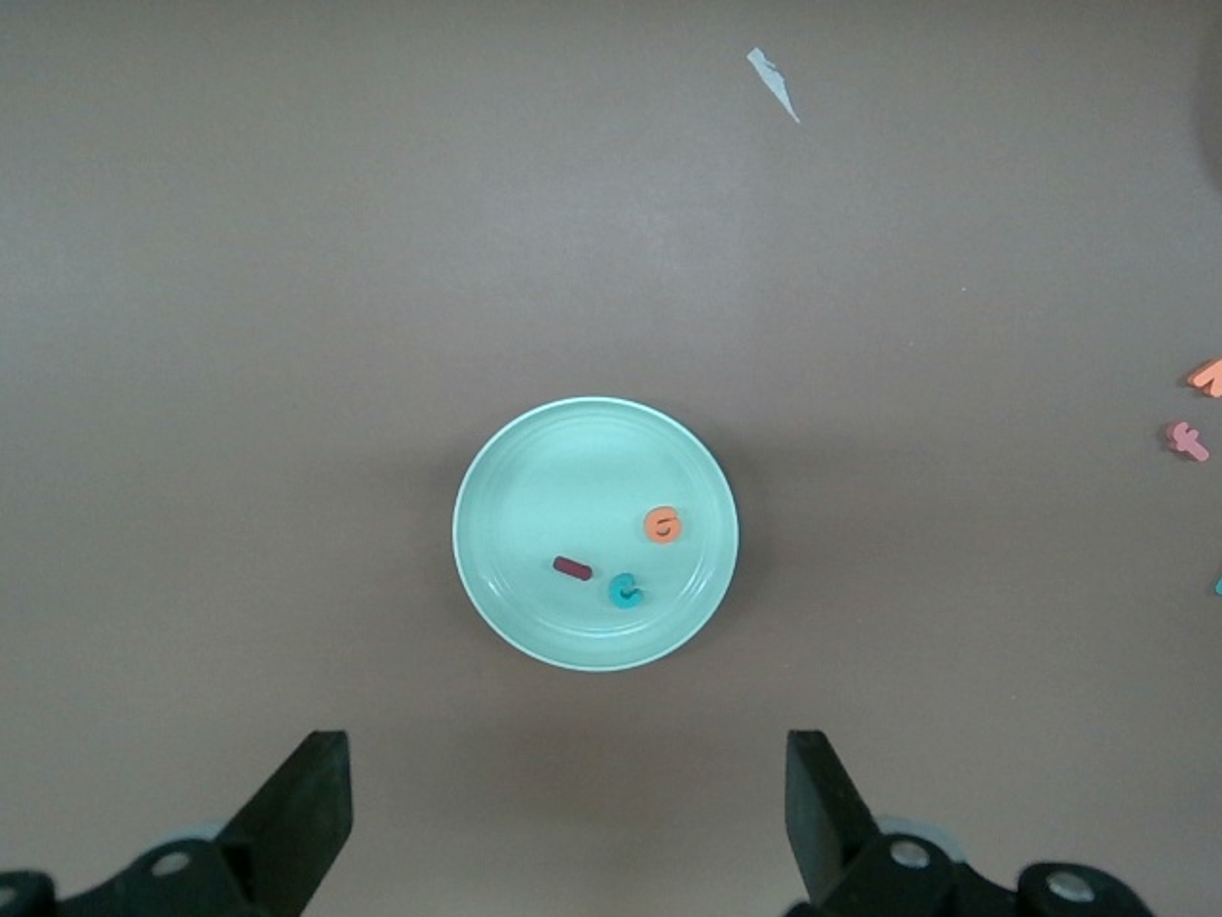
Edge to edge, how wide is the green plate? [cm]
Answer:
My estimate is 19.8 cm.
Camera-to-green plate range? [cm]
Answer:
52.7 cm, roughly.
